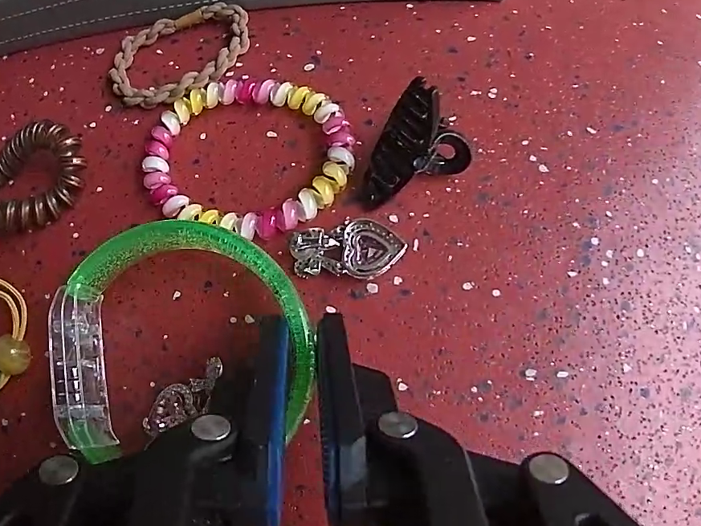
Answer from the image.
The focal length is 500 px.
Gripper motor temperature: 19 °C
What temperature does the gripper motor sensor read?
19 °C
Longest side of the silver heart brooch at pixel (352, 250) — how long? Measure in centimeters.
3.4
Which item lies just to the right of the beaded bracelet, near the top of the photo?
A claw hair clip
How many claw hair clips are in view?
One
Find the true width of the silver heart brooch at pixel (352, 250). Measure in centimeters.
1.7
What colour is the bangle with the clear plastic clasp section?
Green
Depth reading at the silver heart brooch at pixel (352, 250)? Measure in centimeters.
14.3
